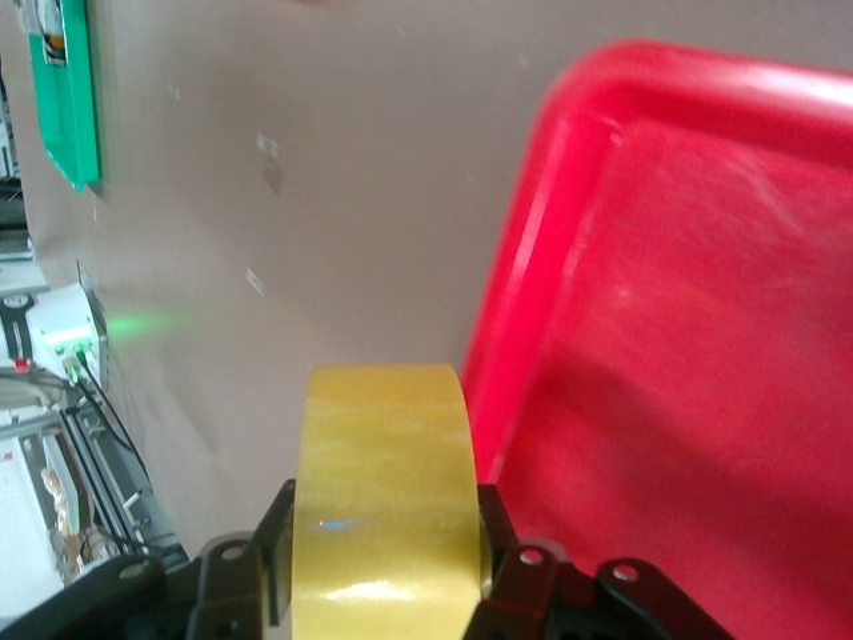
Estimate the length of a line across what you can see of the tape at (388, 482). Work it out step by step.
Actual span ≈ 4.5 cm
Opposite edges: (295, 502), (477, 502)
Apparent span = 477 − 295 = 182 px
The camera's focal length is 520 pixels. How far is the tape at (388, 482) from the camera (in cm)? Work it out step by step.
Depth = focal length × actual span / apparent span = 520 × 4.5 / 182 = 12.9 cm
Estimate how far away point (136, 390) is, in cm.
91.6
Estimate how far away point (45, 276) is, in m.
1.44
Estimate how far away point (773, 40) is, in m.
0.17
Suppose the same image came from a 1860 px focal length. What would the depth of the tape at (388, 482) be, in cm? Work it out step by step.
Depth = focal length × actual span / apparent span = 1860 × 4.5 / 182 = 46.0 cm
